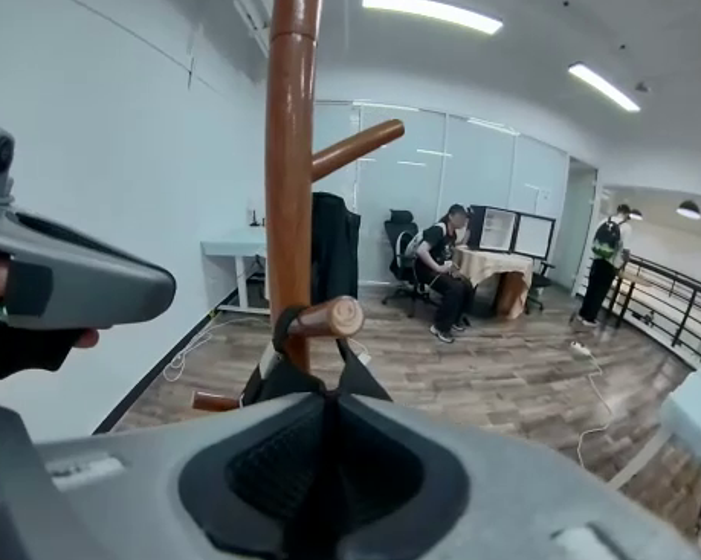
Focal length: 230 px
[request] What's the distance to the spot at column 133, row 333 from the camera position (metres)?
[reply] Estimated at 1.07 metres.
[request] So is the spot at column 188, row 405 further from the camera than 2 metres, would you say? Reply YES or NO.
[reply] NO.
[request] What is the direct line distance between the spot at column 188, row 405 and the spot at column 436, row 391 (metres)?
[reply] It's about 1.63 metres.
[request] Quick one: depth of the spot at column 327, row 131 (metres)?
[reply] Roughly 2.53 metres.
